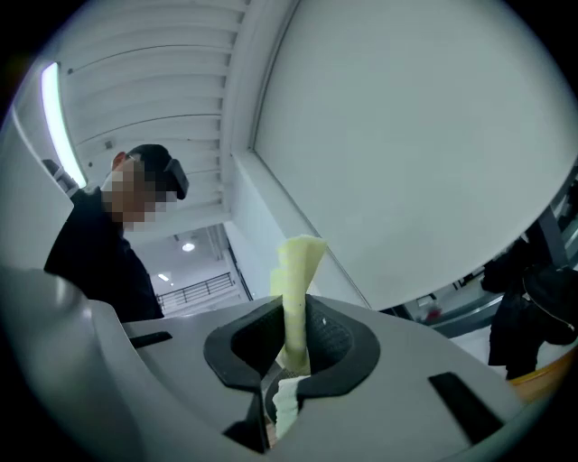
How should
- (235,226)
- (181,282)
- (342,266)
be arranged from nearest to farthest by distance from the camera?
(342,266), (235,226), (181,282)

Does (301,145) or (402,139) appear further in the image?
(301,145)

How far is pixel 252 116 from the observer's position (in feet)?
3.646

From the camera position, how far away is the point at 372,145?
0.467 m

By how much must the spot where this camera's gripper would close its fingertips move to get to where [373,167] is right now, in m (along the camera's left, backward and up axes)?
(-0.334, -0.390, 0.316)

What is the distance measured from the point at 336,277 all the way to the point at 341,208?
1.263 ft

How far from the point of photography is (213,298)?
5.730 metres

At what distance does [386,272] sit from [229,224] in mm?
2604

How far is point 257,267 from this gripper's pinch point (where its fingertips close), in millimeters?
1614

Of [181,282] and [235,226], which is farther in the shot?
[181,282]

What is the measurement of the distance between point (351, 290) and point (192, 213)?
7.679 ft

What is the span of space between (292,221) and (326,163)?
0.416 m

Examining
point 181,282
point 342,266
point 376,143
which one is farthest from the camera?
point 181,282

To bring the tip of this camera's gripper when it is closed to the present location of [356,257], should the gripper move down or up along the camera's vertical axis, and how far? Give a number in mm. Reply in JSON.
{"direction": "down", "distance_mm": 92}

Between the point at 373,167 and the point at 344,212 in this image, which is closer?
the point at 373,167

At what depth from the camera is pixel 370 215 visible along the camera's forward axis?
56.7 cm

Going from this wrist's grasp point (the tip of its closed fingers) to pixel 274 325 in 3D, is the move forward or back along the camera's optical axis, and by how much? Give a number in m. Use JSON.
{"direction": "back", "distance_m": 0.024}

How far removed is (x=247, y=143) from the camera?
4.376 ft

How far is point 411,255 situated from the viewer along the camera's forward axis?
449 millimetres

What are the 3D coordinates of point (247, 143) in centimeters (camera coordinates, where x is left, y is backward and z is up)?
(52.8, -134.2, 97.2)

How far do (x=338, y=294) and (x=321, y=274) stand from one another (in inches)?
5.64

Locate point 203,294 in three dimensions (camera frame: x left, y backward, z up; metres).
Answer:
(4.458, -5.594, -3.146)

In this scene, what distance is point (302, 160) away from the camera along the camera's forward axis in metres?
0.822

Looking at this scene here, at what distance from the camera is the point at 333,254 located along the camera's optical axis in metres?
0.816

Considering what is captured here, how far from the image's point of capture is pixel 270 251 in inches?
43.29

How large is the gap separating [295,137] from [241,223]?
1253 millimetres

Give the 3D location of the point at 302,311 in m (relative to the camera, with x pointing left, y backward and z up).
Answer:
(-0.006, -0.090, -0.059)
